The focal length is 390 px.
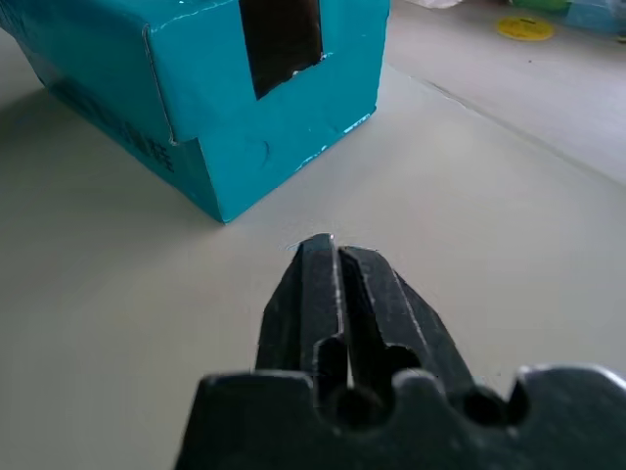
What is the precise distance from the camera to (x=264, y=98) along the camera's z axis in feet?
0.564

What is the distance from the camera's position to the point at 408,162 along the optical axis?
0.736 feet

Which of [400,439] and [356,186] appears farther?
[356,186]

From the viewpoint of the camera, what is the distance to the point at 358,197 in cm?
20.7

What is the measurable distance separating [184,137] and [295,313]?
10.6cm

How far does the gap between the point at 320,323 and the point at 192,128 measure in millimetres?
111

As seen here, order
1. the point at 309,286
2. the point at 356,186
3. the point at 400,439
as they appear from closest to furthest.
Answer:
the point at 400,439 → the point at 309,286 → the point at 356,186

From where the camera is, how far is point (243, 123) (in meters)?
0.171

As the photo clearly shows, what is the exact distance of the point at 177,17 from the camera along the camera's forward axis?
12.3 cm

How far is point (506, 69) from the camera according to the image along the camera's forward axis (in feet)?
0.997

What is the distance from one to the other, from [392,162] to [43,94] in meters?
0.265

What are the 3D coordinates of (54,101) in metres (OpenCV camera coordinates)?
(-0.187, -0.098, 0.282)

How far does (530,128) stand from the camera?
248 mm

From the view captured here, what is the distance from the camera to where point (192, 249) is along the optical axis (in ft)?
0.611

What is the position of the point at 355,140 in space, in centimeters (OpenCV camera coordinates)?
(3.0, -5.8, 23.8)

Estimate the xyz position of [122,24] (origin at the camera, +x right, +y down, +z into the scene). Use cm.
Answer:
(-6.1, -7.0, 12.7)

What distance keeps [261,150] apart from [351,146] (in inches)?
2.63

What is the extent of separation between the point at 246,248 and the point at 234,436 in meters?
0.138

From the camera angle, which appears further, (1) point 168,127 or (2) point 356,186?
(2) point 356,186

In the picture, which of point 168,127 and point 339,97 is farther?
point 339,97

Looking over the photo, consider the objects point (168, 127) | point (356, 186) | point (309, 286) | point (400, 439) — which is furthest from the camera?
point (356, 186)

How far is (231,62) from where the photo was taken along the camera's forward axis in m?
0.145

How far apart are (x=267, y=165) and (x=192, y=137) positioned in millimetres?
54
